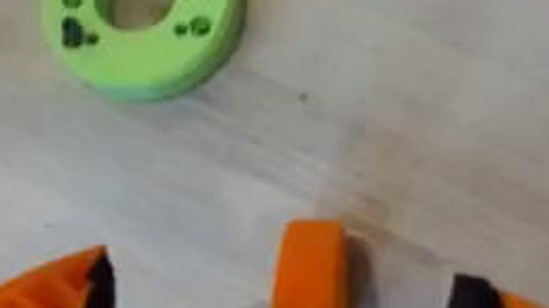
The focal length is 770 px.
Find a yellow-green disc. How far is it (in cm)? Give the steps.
Location: (144, 64)
Edges: (43, 2), (243, 2)
Size in the image = 243 - 43 = 200 px
Real size ~ 8.9 cm
Distance from the camera = focal length * real size / size in the image = 770 * 8.9 / 200 = 34.3 cm
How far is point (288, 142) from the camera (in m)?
0.334
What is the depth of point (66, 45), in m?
0.339
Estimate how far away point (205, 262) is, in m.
0.331
